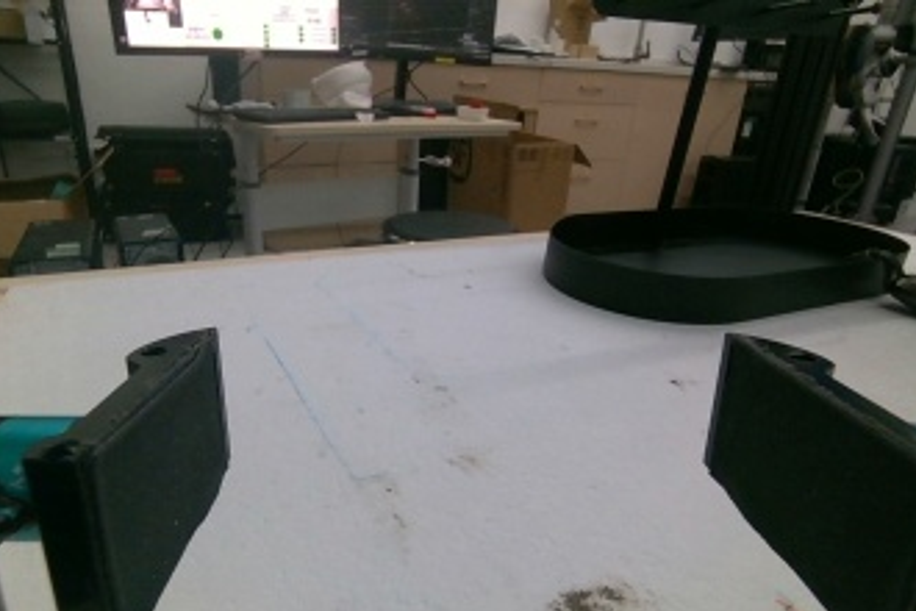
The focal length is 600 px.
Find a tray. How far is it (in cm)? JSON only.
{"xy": [692, 256], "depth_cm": 50.8}
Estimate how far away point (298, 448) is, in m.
0.233
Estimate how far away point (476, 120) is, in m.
1.681
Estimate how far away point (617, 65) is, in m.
2.711
